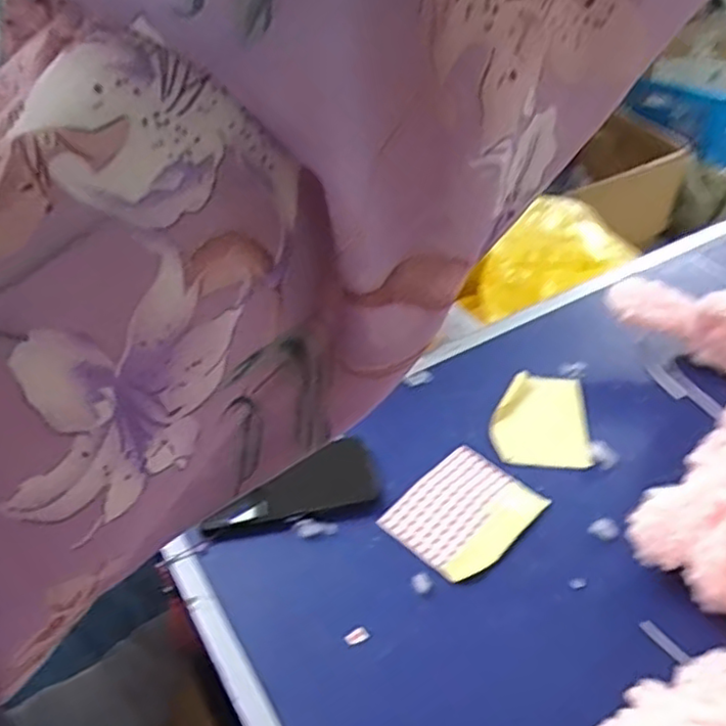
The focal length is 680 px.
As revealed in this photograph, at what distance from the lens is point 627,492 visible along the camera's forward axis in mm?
627

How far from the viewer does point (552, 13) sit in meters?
0.106

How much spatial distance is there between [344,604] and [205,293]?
478 mm

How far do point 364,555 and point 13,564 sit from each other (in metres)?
0.485

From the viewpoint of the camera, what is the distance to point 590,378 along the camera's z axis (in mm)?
747

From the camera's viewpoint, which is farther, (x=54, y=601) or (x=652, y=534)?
(x=652, y=534)

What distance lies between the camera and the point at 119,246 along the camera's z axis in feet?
0.355

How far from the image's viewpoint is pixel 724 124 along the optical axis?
6.217ft

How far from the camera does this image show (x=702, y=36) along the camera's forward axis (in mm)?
2054

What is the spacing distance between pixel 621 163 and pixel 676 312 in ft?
4.328

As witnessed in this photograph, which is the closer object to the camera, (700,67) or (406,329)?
(406,329)

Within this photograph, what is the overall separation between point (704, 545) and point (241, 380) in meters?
0.520

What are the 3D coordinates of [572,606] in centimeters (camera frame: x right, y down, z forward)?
(16.8, 19.6, 54.9)

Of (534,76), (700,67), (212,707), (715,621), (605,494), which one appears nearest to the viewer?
(534,76)

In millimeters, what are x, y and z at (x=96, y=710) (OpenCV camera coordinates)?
(-278, 362, 713)

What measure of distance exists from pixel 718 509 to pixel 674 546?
49 mm

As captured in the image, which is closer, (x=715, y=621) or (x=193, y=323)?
(x=193, y=323)

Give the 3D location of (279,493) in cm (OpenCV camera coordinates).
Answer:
(-7.3, 11.4, 59.9)

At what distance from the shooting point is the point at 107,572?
0.451ft

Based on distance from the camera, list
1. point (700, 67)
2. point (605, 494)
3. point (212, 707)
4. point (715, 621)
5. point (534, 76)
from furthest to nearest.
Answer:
point (700, 67)
point (212, 707)
point (605, 494)
point (715, 621)
point (534, 76)

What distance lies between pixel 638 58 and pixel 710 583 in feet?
1.675

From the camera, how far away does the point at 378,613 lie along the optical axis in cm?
54.2

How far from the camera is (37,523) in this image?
0.113 meters
